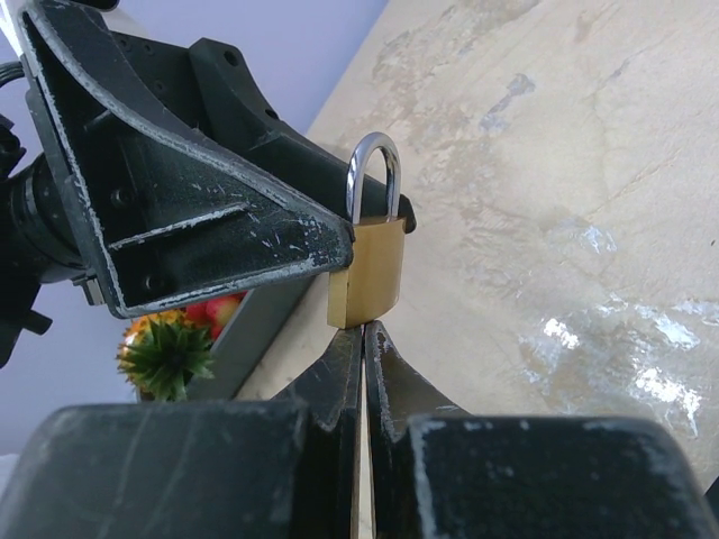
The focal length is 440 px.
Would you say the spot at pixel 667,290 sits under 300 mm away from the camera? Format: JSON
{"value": true}

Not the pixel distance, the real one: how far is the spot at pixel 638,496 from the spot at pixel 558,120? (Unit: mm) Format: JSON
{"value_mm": 349}

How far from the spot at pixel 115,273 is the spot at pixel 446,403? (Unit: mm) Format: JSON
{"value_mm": 115}

